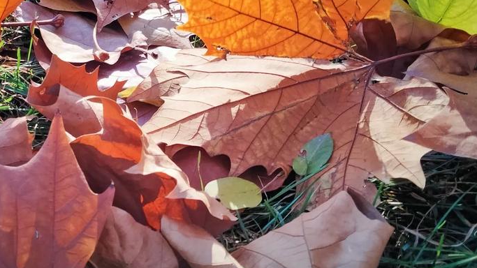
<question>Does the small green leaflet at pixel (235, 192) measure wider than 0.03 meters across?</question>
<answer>no</answer>
